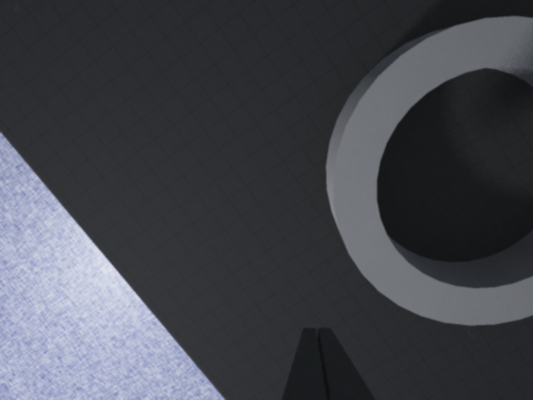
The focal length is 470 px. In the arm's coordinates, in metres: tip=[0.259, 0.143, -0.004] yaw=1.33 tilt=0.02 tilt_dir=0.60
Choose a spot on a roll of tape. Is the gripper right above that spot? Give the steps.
Roll of tape: pixel (361, 151)
Going straight down, the gripper lands at: (306, 272)
Offset right in the picture ≈ 0.016 m
Offset up in the picture ≈ 0.054 m
Picture right, in the arm's axes = (cos(yaw), sin(yaw)) = (cos(1.33), sin(1.33)) = (0.238, 0.971)
Picture up, in the arm's axes = (-sin(yaw), cos(yaw)) = (-0.971, 0.238)
Move = offset right × picture right + offset up × picture up = 0.016 × (0.238, 0.971) + 0.054 × (-0.971, 0.238) = (-0.049, 0.028) m
New position = tip + move = (0.259, 0.143) + (-0.049, 0.028) = (0.210, 0.171) m
Length of the move = √((-0.049)² + 0.028²) = 0.056 m
Lined up (within 0.02 m)? 0.056 ≥ 0.02, so no
